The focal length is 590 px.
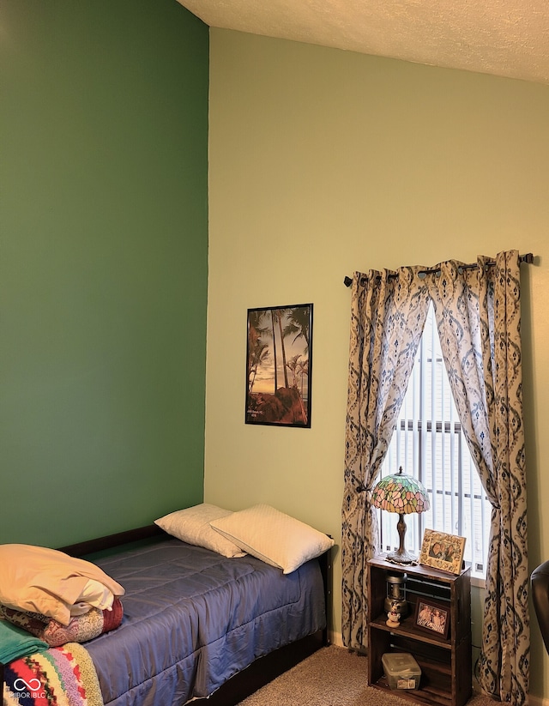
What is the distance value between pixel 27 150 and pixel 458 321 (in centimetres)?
232

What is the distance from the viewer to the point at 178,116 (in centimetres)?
385

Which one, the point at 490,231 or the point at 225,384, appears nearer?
the point at 490,231

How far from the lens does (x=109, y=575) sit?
2.90m

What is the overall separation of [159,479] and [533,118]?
2837 millimetres

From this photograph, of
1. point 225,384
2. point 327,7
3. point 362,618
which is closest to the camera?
point 327,7

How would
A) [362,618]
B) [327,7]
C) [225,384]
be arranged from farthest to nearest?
[225,384]
[362,618]
[327,7]

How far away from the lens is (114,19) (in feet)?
11.2

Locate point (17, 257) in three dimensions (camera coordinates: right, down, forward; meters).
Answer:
(-1.26, -0.47, 2.89)

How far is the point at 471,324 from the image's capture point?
2881 millimetres

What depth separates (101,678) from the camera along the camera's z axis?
6.89 feet

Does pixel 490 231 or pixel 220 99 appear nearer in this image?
pixel 490 231

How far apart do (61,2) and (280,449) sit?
277 centimetres

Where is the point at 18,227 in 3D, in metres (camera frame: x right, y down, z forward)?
(-1.26, -0.62, 2.90)

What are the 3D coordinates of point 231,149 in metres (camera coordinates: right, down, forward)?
(-0.29, -1.37, 3.96)

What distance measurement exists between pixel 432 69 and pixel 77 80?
1.92 m

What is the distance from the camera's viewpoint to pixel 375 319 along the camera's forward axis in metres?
3.17

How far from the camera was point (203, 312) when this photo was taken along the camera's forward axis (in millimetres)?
4008

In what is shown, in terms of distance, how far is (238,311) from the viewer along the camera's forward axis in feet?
12.7

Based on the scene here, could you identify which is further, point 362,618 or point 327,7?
point 362,618

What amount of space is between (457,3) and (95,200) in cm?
210

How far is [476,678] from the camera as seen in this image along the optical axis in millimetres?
2822

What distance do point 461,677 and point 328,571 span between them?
880mm
